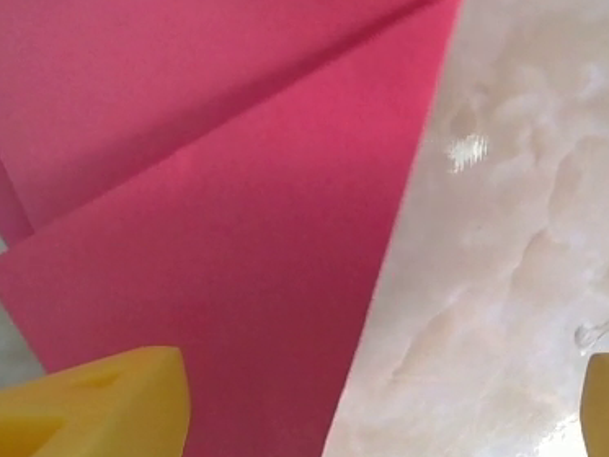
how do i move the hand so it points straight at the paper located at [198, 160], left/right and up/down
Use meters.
0.029 metres left and 0.026 metres up
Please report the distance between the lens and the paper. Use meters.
0.099 metres
